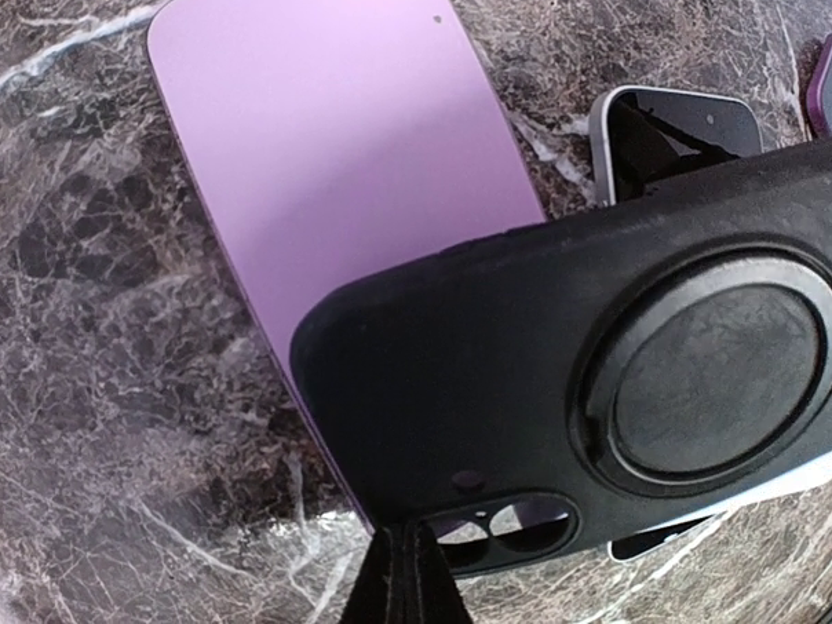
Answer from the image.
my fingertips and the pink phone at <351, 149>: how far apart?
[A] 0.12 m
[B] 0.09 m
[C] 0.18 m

B

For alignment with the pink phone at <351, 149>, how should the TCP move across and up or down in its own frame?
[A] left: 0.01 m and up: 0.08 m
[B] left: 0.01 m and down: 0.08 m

A

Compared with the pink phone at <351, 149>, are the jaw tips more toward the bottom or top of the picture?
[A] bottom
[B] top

A

